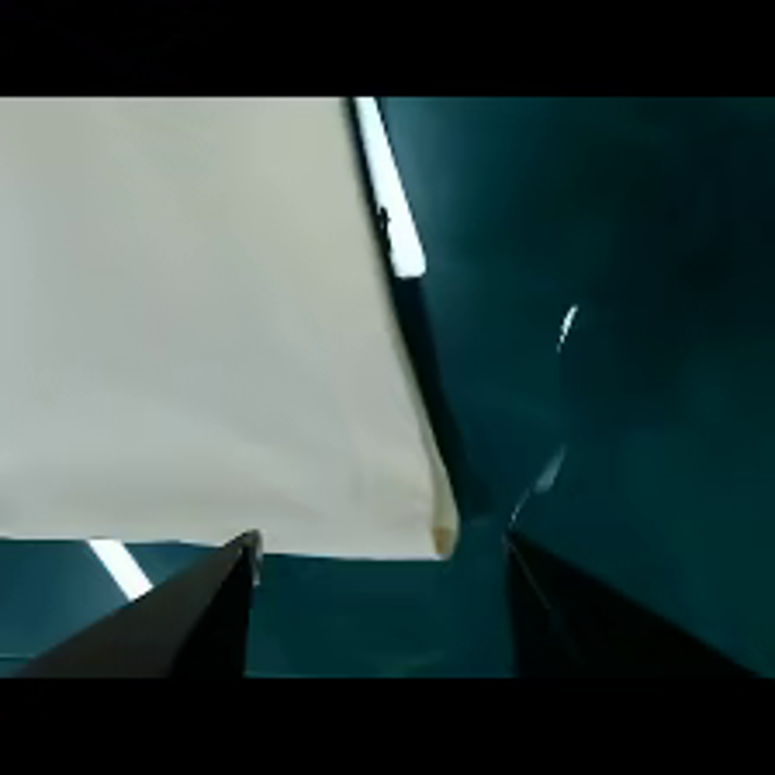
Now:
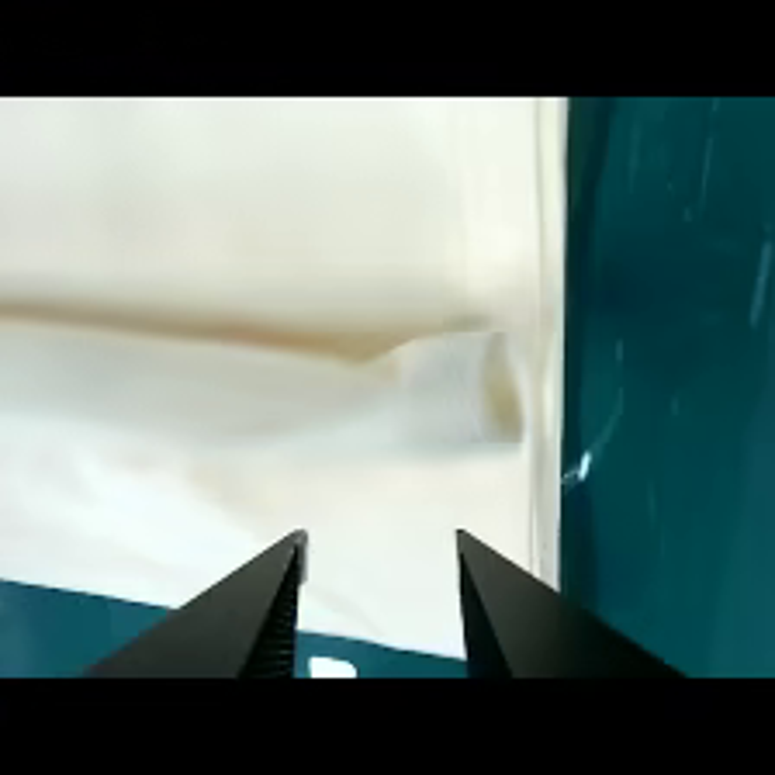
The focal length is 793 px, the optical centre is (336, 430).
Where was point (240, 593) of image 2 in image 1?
on the gripper
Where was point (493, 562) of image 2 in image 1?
on the gripper
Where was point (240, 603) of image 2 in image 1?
on the gripper
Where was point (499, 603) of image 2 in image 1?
on the gripper
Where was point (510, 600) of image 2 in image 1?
on the gripper
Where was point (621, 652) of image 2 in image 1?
on the gripper
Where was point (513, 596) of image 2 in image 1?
on the gripper
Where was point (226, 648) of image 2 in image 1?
on the gripper
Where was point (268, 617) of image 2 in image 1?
on the gripper
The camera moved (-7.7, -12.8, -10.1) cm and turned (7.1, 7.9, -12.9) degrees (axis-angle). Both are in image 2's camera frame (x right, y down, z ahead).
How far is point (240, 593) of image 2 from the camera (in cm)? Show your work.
Same point in image 1: it moves with the camera, so can't triangulate
Depth ≈ 13.4 cm
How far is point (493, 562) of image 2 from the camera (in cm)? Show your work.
Same point in image 1: it moves with the camera, so can't triangulate
Depth ≈ 14.6 cm
